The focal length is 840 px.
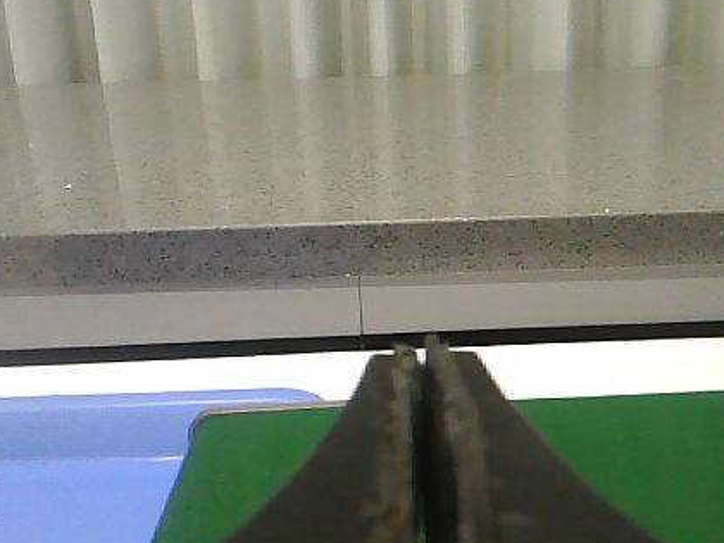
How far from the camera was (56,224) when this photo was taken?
59.8 centimetres

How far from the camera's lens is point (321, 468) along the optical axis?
0.299ft

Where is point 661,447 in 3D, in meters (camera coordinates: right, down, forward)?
(0.126, 0.074, 0.356)

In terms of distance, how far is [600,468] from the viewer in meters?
0.347

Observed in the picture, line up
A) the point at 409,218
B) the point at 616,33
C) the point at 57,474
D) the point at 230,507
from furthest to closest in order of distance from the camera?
the point at 616,33
the point at 409,218
the point at 57,474
the point at 230,507

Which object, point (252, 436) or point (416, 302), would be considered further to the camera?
point (416, 302)

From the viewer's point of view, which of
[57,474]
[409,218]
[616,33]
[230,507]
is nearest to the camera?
[230,507]

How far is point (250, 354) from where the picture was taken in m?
0.618

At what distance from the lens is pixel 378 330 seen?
1.999 ft

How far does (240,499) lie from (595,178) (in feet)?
1.290

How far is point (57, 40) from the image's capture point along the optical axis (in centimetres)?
112.5

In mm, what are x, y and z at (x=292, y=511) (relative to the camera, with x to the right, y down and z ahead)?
(-6, 22, 81)

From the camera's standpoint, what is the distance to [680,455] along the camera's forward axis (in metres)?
0.350

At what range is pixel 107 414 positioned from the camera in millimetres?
492

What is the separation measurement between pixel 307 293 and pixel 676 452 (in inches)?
11.89

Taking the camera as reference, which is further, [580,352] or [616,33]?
[616,33]

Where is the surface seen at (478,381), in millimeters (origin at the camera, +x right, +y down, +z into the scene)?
(15, 14, 107)

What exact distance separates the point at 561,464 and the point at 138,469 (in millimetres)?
433

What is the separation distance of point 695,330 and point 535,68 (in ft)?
1.815

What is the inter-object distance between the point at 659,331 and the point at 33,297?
1.435 ft

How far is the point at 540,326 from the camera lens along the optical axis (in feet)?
1.973

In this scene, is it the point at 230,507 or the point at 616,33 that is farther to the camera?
the point at 616,33

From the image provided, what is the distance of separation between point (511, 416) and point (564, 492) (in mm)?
17
